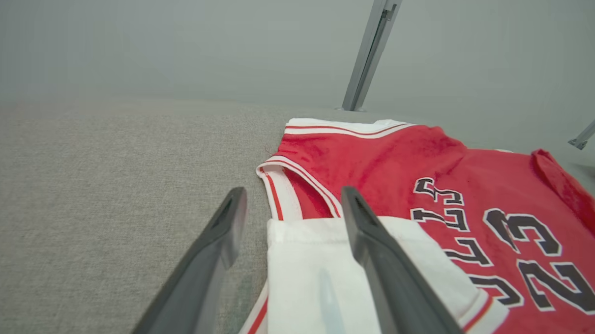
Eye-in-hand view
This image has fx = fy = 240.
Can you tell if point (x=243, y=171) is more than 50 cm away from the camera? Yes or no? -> no
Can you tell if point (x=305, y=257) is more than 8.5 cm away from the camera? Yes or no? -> yes
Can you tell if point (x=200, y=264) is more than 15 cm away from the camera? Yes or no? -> no
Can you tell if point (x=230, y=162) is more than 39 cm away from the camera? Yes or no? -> no
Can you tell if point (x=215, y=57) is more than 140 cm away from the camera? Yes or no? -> no
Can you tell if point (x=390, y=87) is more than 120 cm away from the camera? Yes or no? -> no
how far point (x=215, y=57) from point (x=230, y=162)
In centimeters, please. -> 44.2
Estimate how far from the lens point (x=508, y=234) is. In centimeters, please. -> 20.5
